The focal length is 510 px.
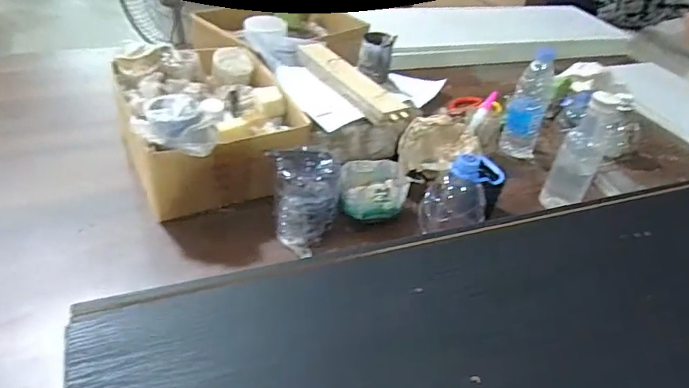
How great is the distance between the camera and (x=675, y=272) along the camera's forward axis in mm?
952

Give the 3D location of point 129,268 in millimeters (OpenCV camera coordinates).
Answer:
(-280, 97, 659)

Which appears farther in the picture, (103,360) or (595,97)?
(595,97)

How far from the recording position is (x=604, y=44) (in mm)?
1342

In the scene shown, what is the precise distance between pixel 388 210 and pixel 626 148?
20.64 inches

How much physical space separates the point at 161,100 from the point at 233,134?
0.11m

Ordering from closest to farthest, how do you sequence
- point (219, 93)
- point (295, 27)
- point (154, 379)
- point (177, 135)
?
1. point (154, 379)
2. point (177, 135)
3. point (219, 93)
4. point (295, 27)

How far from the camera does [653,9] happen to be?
188.5cm

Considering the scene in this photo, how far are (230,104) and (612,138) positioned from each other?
693 mm

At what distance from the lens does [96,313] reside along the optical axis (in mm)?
402

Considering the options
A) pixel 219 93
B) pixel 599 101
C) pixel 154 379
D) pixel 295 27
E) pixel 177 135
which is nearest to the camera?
pixel 154 379

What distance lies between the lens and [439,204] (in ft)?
2.35

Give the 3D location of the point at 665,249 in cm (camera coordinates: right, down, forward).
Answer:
(61.5, 10.7, 96.9)

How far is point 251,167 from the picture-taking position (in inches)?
28.31

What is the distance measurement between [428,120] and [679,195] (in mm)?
516

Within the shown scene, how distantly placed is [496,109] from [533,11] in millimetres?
577

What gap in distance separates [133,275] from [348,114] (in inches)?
15.65

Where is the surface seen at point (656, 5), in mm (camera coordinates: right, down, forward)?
(1153, -699, 1874)

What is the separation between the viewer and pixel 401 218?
759 millimetres

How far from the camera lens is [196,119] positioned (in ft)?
2.15

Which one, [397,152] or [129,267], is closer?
[129,267]

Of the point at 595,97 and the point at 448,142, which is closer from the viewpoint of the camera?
the point at 595,97

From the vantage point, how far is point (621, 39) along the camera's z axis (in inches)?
52.64
